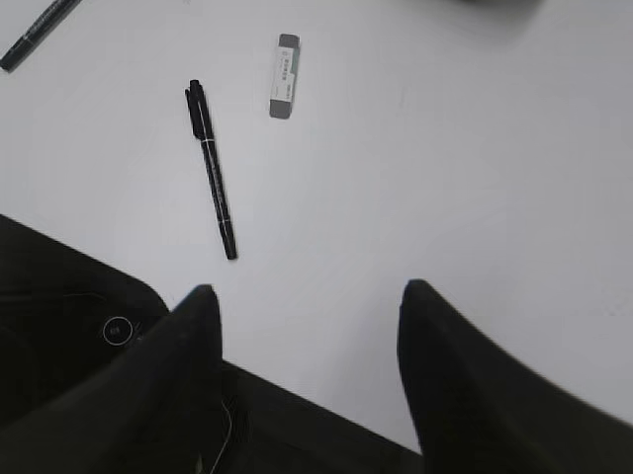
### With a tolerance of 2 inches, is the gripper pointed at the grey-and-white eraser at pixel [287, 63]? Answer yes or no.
Yes

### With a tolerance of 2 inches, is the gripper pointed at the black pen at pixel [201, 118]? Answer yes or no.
No

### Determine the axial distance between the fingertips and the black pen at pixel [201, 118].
Roughly 26.0 centimeters

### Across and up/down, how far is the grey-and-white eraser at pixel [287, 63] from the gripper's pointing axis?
Left 1.4 centimeters, up 2.8 centimeters

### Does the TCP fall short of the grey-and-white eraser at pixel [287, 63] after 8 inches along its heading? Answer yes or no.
Yes

